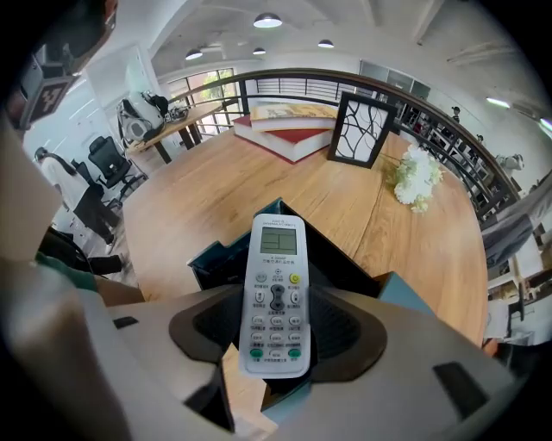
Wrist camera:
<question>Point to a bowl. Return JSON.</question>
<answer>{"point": null}</answer>
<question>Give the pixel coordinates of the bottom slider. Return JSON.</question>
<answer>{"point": null}</answer>
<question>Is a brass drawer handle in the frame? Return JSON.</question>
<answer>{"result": false}</answer>
